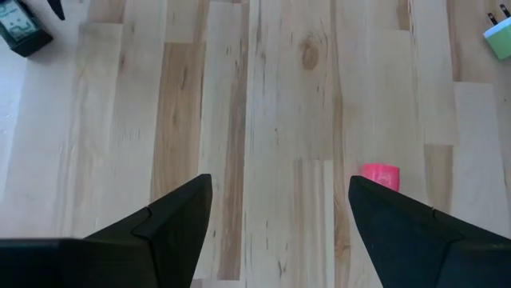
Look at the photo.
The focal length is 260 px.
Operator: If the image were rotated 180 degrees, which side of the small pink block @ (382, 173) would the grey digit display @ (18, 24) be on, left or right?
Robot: Right.
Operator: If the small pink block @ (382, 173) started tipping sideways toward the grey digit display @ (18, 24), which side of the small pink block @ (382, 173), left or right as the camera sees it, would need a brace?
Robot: Left.
